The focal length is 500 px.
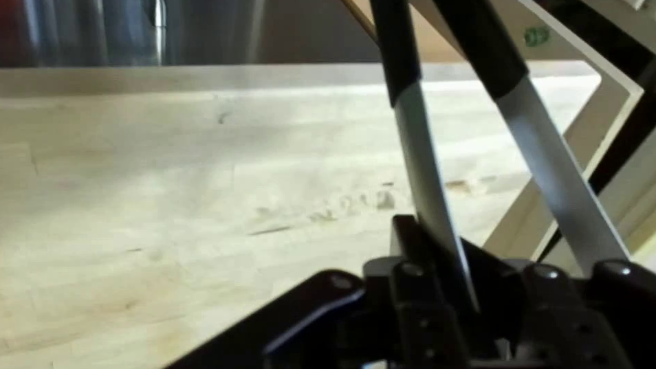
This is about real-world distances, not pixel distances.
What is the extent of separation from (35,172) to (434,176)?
198mm

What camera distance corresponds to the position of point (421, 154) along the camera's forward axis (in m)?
0.152

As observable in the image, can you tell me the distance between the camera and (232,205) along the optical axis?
0.322 metres

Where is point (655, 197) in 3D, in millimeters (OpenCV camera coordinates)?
(529, 21, 816)

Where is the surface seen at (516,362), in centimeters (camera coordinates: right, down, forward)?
(3.5, 3.4, 9.4)

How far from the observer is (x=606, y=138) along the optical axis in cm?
76.8

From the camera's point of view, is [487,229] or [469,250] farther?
[487,229]

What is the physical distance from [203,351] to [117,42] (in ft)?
0.808

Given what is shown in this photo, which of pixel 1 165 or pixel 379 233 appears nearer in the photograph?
pixel 1 165

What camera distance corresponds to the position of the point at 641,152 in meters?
0.830

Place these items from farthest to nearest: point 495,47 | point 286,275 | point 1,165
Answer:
1. point 286,275
2. point 1,165
3. point 495,47

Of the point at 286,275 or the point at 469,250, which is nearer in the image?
the point at 469,250

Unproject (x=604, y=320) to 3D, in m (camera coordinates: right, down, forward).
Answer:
(0.054, 0.027, 0.099)

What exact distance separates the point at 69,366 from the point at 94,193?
18.8cm

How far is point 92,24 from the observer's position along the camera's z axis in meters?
0.295

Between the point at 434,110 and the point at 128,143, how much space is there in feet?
0.635

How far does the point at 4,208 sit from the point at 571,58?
0.690 meters

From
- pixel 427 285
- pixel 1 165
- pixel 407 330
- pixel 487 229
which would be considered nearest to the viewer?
pixel 407 330

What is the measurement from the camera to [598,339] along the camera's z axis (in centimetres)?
9.2

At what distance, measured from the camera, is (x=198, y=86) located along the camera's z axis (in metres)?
0.254

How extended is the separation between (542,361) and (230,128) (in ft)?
0.711

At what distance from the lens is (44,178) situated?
0.250 m

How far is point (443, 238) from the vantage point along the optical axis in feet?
0.479
